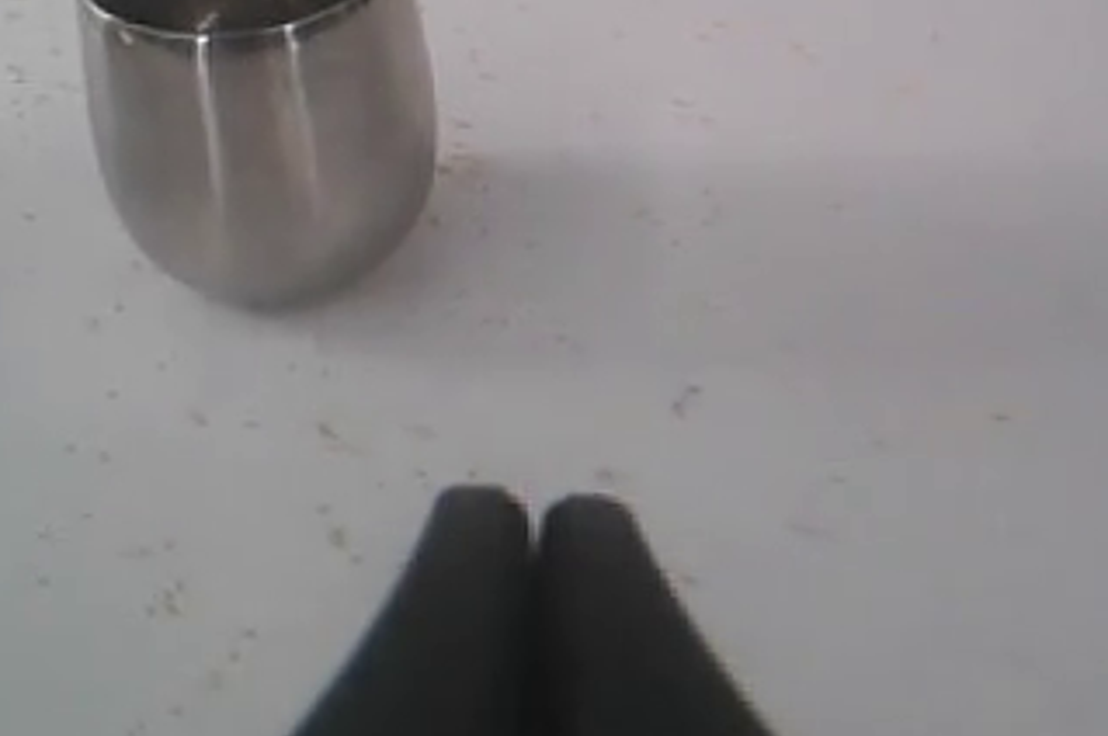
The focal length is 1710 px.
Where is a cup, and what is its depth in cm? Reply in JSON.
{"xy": [258, 92], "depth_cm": 35.3}
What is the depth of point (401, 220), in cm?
39.9
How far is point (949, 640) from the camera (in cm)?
30.9
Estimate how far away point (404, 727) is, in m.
0.08
